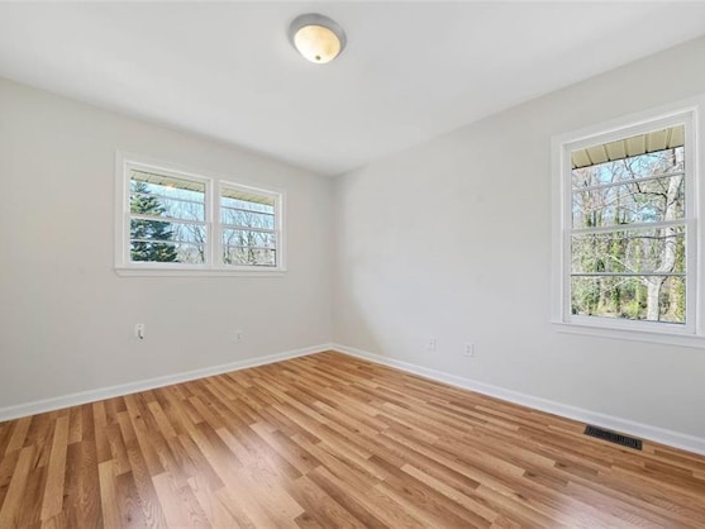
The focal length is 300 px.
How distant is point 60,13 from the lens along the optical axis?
6.16 ft

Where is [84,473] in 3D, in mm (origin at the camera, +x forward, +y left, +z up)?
(1810, 1514, -1190)

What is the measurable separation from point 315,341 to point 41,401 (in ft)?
9.00

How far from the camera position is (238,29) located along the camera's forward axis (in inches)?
75.8

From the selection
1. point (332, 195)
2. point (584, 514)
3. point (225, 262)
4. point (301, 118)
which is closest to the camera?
point (584, 514)

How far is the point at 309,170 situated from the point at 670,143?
3798 mm

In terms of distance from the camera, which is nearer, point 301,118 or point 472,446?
point 472,446

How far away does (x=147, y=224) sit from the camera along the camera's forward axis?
3220 millimetres

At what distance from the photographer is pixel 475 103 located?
2.63 metres

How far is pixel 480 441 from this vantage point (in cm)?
201

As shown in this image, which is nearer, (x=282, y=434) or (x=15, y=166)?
(x=282, y=434)

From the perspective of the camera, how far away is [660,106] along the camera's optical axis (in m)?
1.95

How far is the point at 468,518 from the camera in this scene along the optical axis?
1.38 m

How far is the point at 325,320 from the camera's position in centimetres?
463

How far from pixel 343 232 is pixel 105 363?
303 cm

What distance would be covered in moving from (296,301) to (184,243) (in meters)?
1.58

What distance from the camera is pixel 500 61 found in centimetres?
209

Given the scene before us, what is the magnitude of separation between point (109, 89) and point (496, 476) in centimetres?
398

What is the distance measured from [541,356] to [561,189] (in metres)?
1.41

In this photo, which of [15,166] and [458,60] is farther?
[15,166]

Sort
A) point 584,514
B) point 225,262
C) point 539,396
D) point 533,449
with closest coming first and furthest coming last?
point 584,514 → point 533,449 → point 539,396 → point 225,262

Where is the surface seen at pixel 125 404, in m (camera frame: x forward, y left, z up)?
(2.74, 1.95, -1.21)

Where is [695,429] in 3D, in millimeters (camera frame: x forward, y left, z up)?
(1806, -2211, -1062)
